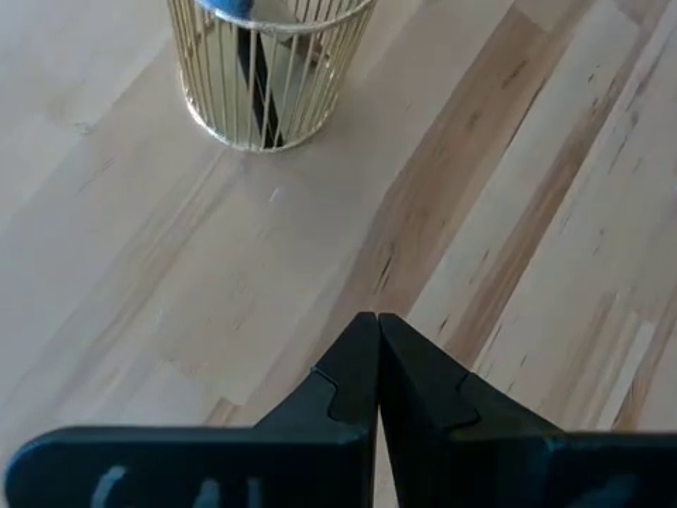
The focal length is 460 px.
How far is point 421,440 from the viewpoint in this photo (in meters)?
0.070

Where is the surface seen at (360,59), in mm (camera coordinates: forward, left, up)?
(252, -12, 107)

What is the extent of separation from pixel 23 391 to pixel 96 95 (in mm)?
141

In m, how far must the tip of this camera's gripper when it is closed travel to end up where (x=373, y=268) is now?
0.128

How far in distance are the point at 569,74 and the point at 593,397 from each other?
19.2cm

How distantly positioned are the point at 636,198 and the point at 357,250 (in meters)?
0.180

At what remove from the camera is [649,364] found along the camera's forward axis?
261mm

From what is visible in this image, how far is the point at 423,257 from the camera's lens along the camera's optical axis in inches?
9.56

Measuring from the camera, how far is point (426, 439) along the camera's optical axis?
0.221 feet

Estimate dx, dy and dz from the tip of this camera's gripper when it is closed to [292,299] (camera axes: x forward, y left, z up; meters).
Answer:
(0.117, 0.034, -0.002)

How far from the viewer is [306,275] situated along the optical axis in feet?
0.752

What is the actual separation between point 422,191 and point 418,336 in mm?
167

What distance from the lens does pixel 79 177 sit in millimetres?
215

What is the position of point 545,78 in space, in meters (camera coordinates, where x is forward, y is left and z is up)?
(0.275, -0.125, 0.106)

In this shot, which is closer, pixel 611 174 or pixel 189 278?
pixel 189 278

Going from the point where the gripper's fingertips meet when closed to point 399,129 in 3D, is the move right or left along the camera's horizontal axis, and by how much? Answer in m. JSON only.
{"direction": "right", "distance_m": 0.023}

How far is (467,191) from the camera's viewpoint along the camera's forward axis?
254mm

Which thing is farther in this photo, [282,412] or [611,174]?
[611,174]

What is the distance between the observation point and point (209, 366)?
0.214m

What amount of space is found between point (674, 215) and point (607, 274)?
0.214ft

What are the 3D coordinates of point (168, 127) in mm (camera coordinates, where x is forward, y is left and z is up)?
(226, 84, 62)

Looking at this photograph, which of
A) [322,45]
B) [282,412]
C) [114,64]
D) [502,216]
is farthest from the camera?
[502,216]

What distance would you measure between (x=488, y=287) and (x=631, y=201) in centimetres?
11.2

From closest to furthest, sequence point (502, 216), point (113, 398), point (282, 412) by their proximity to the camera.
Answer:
point (282, 412) → point (113, 398) → point (502, 216)

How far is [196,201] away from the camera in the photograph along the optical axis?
0.224 metres

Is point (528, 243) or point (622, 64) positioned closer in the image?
point (528, 243)

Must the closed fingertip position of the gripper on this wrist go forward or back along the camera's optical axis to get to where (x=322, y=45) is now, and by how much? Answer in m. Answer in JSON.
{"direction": "forward", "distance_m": 0.053}
